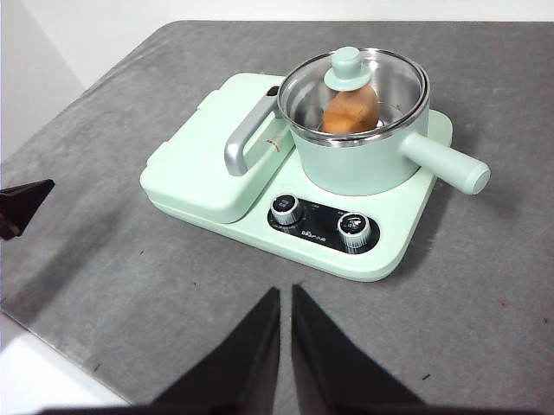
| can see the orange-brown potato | yes |
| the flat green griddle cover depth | 0.517 metres |
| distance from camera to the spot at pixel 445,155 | 0.368 metres |
